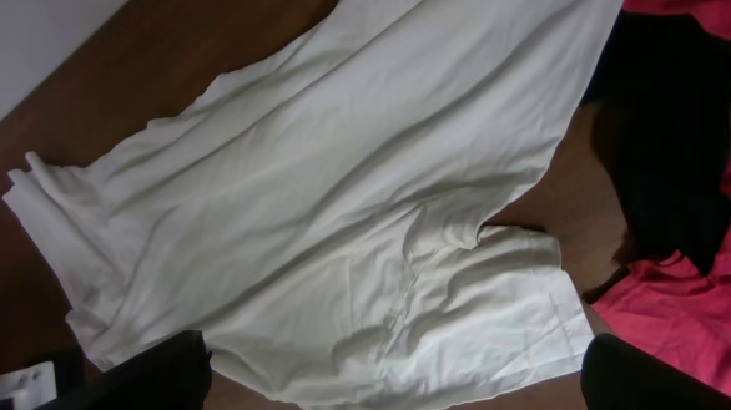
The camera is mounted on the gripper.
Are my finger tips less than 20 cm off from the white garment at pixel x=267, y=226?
No
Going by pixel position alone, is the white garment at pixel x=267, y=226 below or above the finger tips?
Above
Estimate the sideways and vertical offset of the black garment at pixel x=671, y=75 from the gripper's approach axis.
Right: 19.9 cm / up: 3.6 cm
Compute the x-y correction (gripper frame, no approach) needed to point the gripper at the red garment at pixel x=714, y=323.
Right: 24.2 cm / down: 13.8 cm
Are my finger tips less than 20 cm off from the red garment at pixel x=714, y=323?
No
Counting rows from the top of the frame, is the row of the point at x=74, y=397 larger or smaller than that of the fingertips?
Larger
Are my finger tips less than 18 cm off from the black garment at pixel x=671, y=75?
No
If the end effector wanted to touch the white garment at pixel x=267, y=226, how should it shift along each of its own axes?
Left: 13.4 cm / down: 12.1 cm / forward: 29.7 cm
